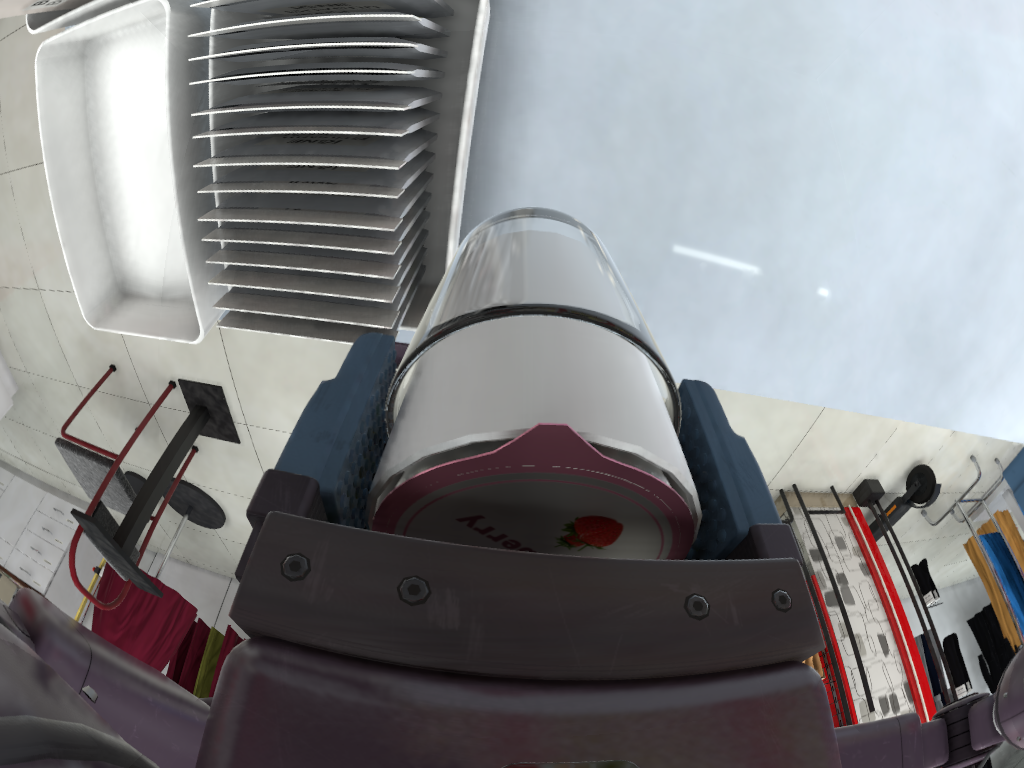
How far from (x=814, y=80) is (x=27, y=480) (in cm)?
493.6

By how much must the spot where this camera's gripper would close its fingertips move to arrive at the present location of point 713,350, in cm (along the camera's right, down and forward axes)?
(17.9, -3.8, 25.4)

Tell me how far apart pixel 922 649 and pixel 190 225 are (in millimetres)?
4838

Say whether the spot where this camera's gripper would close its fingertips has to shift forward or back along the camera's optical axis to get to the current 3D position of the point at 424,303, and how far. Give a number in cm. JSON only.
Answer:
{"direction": "forward", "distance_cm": 19.7}

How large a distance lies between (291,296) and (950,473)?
128.44 inches

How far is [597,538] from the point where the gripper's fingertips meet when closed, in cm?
5.3

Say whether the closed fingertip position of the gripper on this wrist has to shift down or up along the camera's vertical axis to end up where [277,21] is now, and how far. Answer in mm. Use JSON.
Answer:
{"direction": "up", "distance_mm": 171}

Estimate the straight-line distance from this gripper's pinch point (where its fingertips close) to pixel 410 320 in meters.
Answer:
0.201

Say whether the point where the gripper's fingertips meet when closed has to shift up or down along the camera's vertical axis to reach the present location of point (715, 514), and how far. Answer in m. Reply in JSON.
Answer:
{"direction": "down", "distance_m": 0.023}

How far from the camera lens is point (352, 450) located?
3.39 inches

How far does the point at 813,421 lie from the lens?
152.2 cm

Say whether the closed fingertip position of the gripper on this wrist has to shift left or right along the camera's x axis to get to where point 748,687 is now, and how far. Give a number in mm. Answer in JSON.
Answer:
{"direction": "right", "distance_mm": 29}

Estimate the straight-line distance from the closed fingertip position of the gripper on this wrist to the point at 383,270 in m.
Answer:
0.142

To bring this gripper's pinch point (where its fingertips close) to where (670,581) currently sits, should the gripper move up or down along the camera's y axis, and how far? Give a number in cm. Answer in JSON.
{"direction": "down", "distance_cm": 2.5}

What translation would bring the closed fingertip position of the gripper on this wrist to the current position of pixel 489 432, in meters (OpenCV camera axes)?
(-0.010, 0.001, -0.059)

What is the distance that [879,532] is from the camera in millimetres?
1870

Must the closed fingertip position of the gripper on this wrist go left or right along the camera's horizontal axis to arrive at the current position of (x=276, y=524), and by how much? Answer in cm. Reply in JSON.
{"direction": "left", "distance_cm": 4.2}

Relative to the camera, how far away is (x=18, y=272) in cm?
111.7

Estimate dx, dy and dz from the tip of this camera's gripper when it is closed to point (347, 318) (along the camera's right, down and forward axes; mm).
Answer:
(-99, -44, 112)

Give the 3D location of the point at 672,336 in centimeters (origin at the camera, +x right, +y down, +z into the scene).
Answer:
(14.1, -4.2, 37.8)
